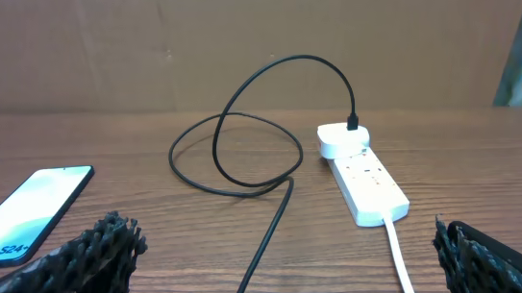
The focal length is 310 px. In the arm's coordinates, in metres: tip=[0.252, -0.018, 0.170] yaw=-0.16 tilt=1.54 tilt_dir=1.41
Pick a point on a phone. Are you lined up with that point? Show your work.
Phone: pixel (23, 219)
Going straight down, the gripper lands: below the image
Offset right in the image ≈ -0.292 m
Offset up in the image ≈ 0.184 m
Image right, in the arm's axes = (cos(yaw), sin(yaw)) = (cos(-0.16), sin(-0.16)) = (0.987, -0.159)
Image up, in the arm's axes = (-sin(yaw), cos(yaw)) = (0.159, 0.987)
Move = offset right × image right + offset up × image up = -0.292 × (0.987, -0.159) + 0.184 × (0.159, 0.987) = (-0.259, 0.228) m
Goal = tip + move = (0.252, -0.018) + (-0.259, 0.228) = (-0.007, 0.210) m
Length of the move = √((-0.259)² + 0.228²) = 0.345 m
Lined up (within 0.02 m)? 0.345 ≥ 0.02, so no
